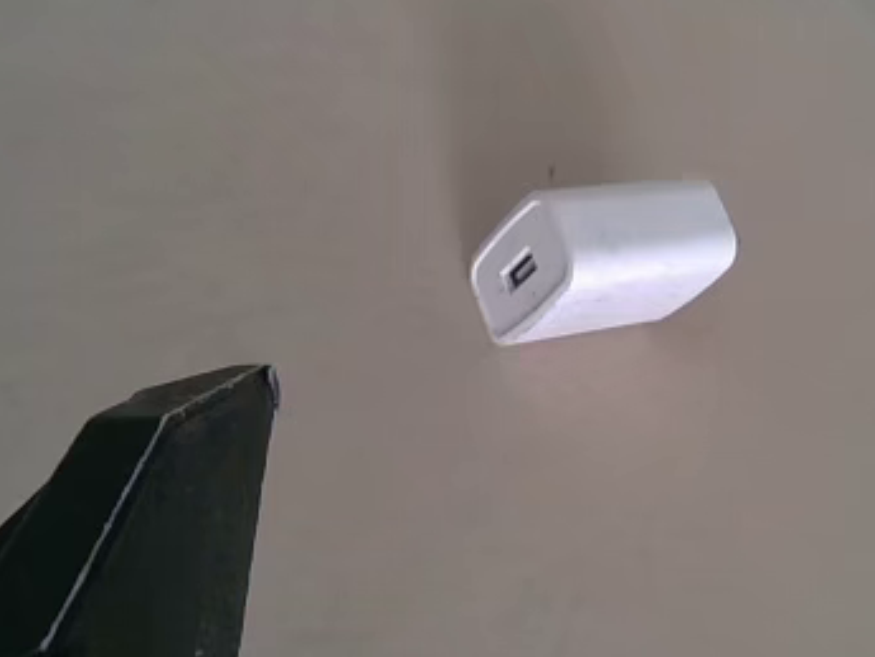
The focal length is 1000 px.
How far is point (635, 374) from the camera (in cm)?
25.5
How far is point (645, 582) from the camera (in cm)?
23.0
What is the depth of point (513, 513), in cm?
22.2
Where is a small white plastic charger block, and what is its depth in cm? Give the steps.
Pixel: (617, 252)
Opposite edges: (473, 277), (733, 233)
Span in the image = sqrt((733 - 473)**2 + (277 - 233)**2) = 264 px
Physical span ~ 5.9 cm
Depth = focal length * physical span / span in the image = 1000 * 5.9 / 264 = 22.3 cm
